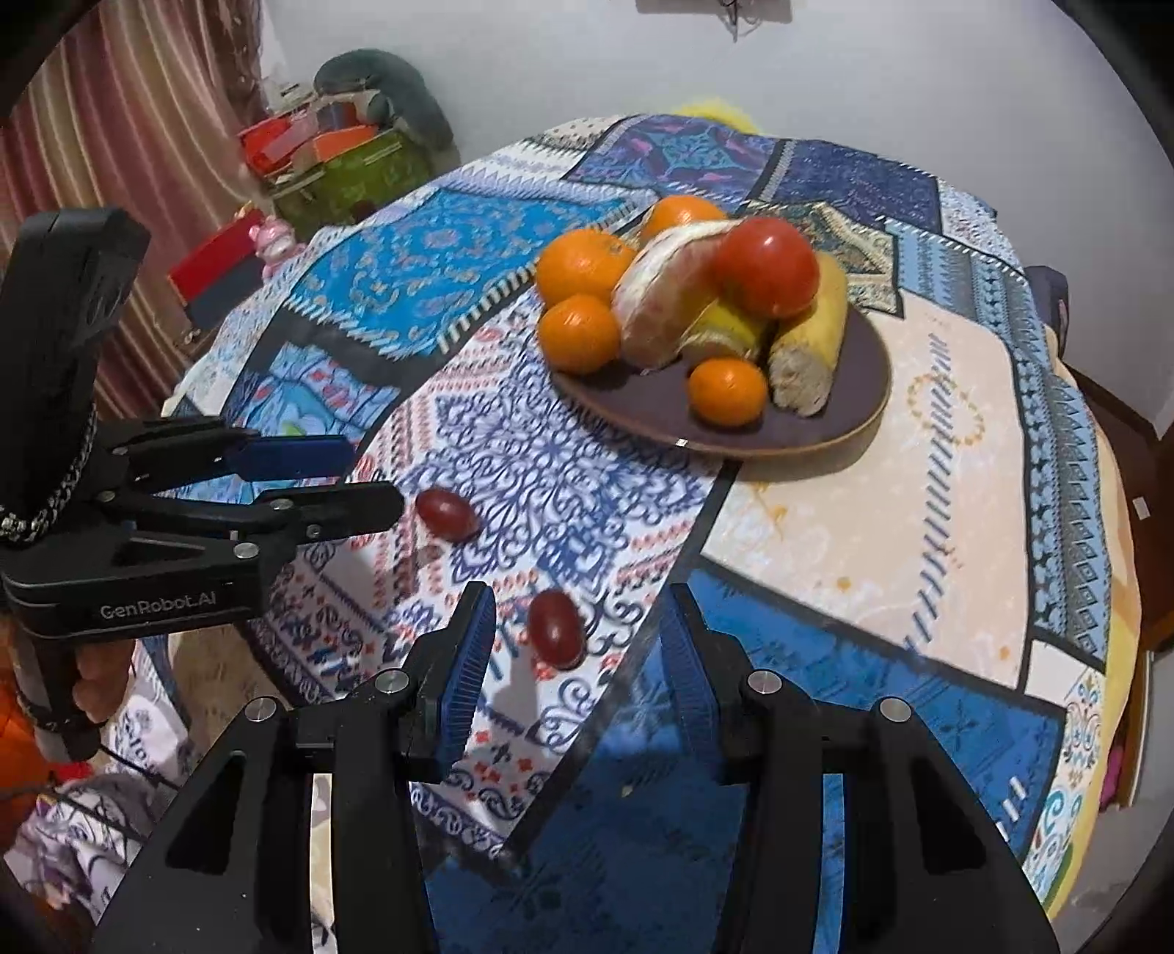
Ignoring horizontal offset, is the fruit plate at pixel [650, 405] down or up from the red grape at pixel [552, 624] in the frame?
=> Up
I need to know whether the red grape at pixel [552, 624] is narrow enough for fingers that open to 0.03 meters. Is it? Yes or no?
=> Yes
